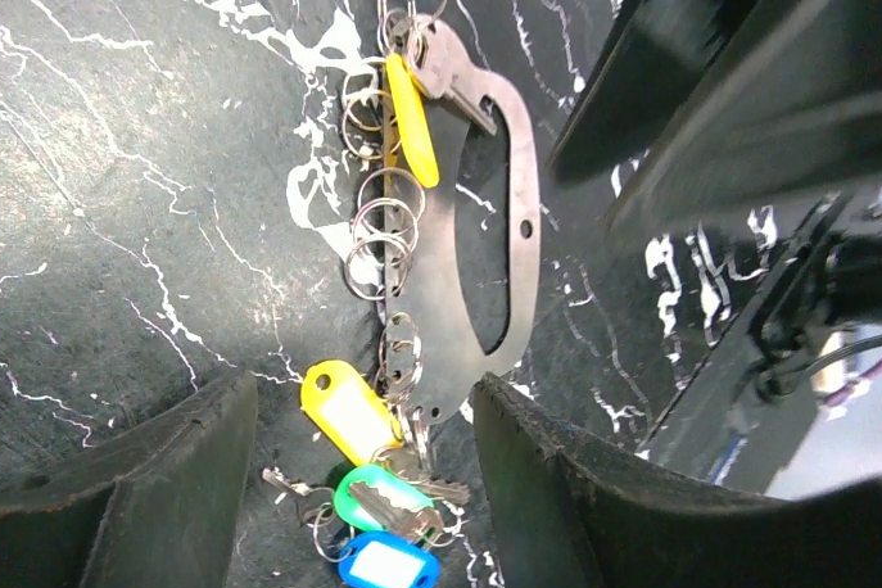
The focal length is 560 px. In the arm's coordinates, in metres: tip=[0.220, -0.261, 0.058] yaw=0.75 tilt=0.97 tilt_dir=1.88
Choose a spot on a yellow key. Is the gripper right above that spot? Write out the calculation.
Yellow key: at (345, 410)
Where the gripper would land: (295, 363)
Gap right in the image ≈ 0.017 m
Gap up in the image ≈ -0.017 m
Image right, in the arm's axes = (cos(yaw), sin(yaw)) = (cos(0.75), sin(0.75)) = (0.732, 0.682)
Image up, in the arm's axes = (-sin(yaw), cos(yaw)) = (-0.682, 0.732)
Move = gap right × image right + gap up × image up = 0.017 × (0.732, 0.682) + (-0.017) × (-0.682, 0.732) = (0.024, -0.001) m
Goal = tip + move = (0.220, -0.261) + (0.024, -0.001) = (0.244, -0.262) m
Length of the move = √(0.024² + (-0.001)²) = 0.024 m
Lined up (within 0.02 m)? 0.024 ≥ 0.02, so no
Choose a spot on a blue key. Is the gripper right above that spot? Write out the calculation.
Blue key: at (387, 568)
Where the gripper would land: (295, 363)
Gap right in the image ≈ 0.035 m
Gap up in the image ≈ -0.077 m
Image right, in the arm's axes = (cos(yaw), sin(yaw)) = (cos(0.75), sin(0.75)) = (0.732, 0.682)
Image up, in the arm's axes = (-sin(yaw), cos(yaw)) = (-0.682, 0.732)
Move = gap right × image right + gap up × image up = 0.035 × (0.732, 0.682) + (-0.077) × (-0.682, 0.732) = (0.078, -0.032) m
Goal = tip + move = (0.220, -0.261) + (0.078, -0.032) = (0.298, -0.293) m
Length of the move = √(0.078² + (-0.032)²) = 0.084 m
Lined up (within 0.02 m)? 0.084 ≥ 0.02, so no
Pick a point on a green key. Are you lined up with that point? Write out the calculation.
Green key: at (406, 497)
Where the gripper would land: (295, 363)
Gap right in the image ≈ 0.044 m
Gap up in the image ≈ -0.053 m
Image right, in the arm's axes = (cos(yaw), sin(yaw)) = (cos(0.75), sin(0.75)) = (0.732, 0.682)
Image up, in the arm's axes = (-sin(yaw), cos(yaw)) = (-0.682, 0.732)
Move = gap right × image right + gap up × image up = 0.044 × (0.732, 0.682) + (-0.053) × (-0.682, 0.732) = (0.068, -0.009) m
Goal = tip + move = (0.220, -0.261) + (0.068, -0.009) = (0.288, -0.270) m
Length of the move = √(0.068² + (-0.009)²) = 0.069 m
Lined up (within 0.02 m)? 0.069 ≥ 0.02, so no
